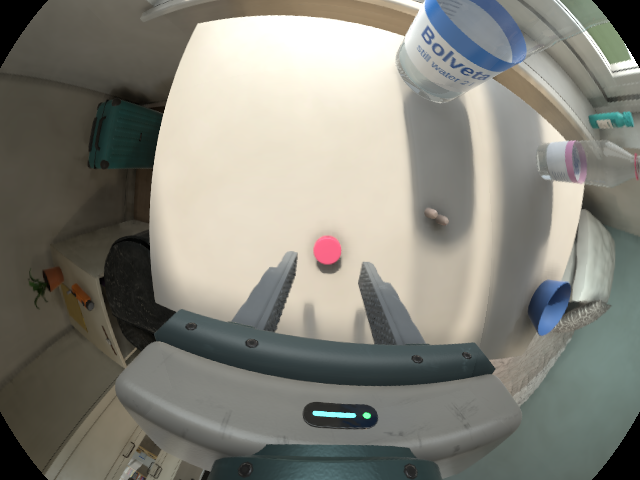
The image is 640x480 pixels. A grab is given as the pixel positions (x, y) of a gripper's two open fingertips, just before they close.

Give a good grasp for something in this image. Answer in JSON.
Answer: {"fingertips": [[557, 137], [561, 185]]}

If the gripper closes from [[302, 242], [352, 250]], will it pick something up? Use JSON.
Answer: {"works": true}

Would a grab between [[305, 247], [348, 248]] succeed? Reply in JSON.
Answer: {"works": true}

